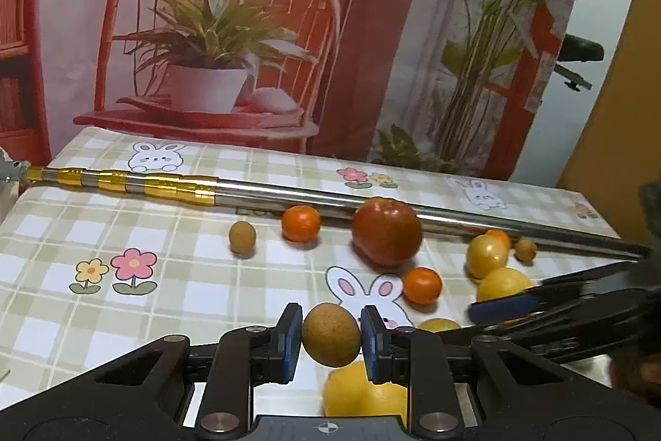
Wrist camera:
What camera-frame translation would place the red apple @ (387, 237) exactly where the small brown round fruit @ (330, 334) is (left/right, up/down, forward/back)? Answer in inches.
left: 2.0, down: 1.2 and back: 7.5
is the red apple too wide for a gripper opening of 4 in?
Nope
